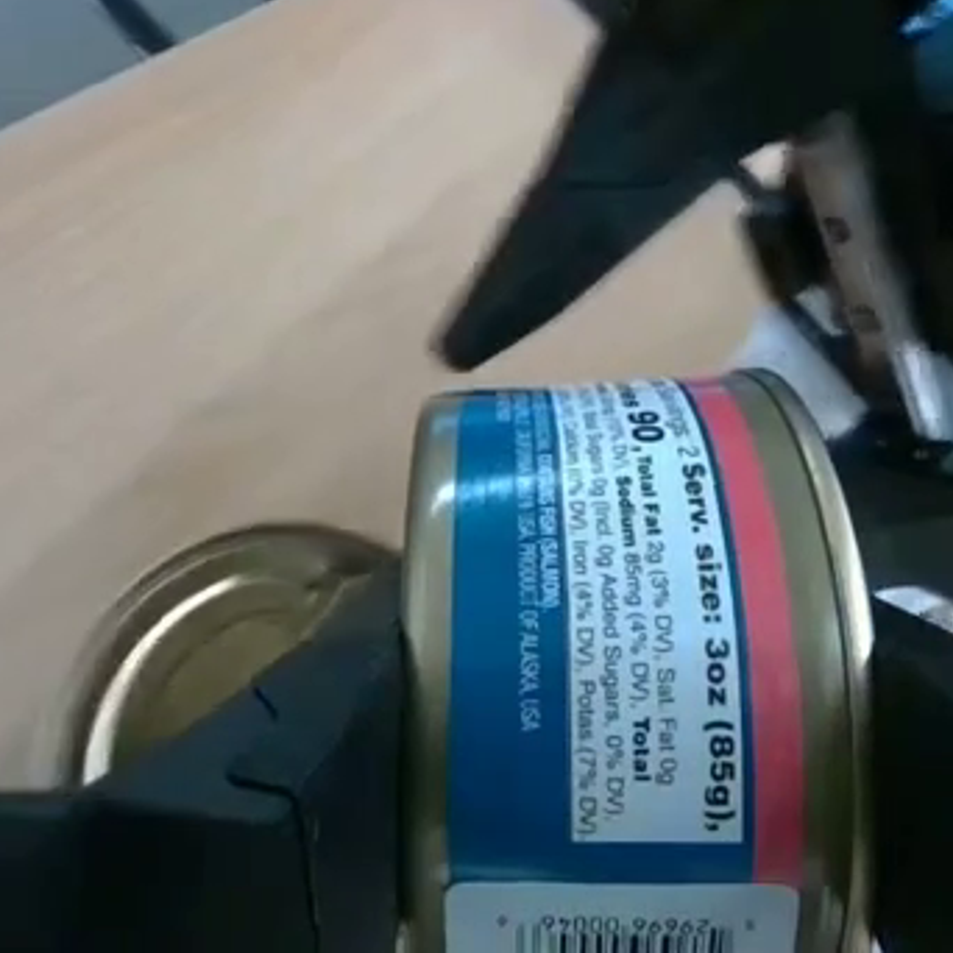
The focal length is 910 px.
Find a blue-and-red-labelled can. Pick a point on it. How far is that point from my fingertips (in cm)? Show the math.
Where the fingertips would meet: pixel (610, 617), depth: about 11.0 cm
Blue-and-red-labelled can: pixel (639, 606), depth: about 8.1 cm
Ahead = object depth - fingertip depth = 8.1 - 11.0 = -2.9 cm
Right of the fingertips: about 0.0 cm
Down from the fingertips: about -0.6 cm
Total distance = sqrt(ahead^2 + right^2 + down^2) = sqrt((-2.9)^2 + 0.0^2 + (-0.6)^2) = 3.0 cm
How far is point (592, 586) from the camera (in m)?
0.082
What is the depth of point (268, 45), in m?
0.247
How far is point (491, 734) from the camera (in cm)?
7.8
